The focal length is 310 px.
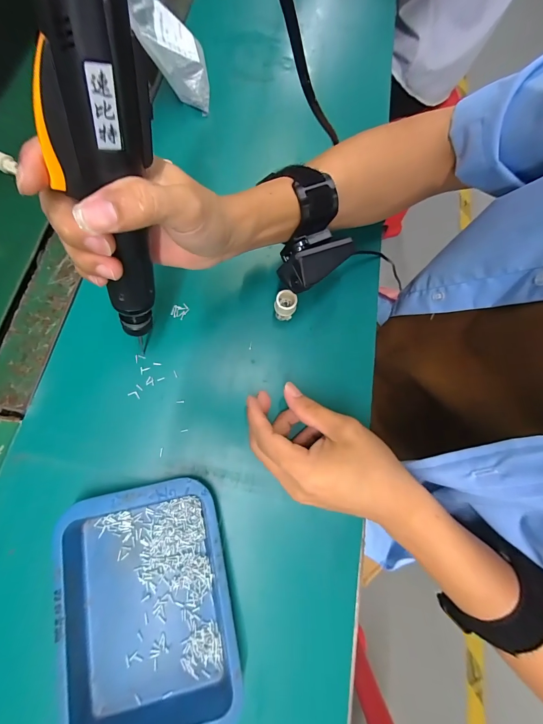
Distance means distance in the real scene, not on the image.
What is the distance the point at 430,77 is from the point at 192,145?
0.572 meters

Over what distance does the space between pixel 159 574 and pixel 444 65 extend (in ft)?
3.181

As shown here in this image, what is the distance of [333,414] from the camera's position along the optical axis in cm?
25.2

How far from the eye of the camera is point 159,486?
249 mm

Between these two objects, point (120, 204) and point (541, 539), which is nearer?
point (120, 204)

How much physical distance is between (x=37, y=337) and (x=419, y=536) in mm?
359

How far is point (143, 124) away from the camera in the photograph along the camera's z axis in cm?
13.3

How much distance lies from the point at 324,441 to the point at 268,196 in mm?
184

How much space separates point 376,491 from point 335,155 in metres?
0.257

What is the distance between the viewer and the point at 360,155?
241mm

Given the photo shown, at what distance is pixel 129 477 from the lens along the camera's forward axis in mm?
267

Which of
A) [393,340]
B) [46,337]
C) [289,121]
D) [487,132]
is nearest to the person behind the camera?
[487,132]

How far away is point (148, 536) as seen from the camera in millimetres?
256

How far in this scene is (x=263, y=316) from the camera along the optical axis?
1.030 ft

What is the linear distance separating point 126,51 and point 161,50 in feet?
0.989

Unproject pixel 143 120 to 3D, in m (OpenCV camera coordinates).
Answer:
(-0.062, -0.116, 0.132)

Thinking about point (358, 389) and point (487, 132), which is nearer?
point (487, 132)

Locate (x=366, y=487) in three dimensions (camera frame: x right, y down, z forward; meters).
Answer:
(0.062, 0.083, 0.233)

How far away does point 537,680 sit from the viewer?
252 millimetres

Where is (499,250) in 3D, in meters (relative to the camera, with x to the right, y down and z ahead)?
(0.175, -0.091, 0.258)

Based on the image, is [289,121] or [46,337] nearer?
[46,337]

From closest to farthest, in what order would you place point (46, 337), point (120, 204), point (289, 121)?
1. point (120, 204)
2. point (46, 337)
3. point (289, 121)

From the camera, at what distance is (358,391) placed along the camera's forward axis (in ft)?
1.040
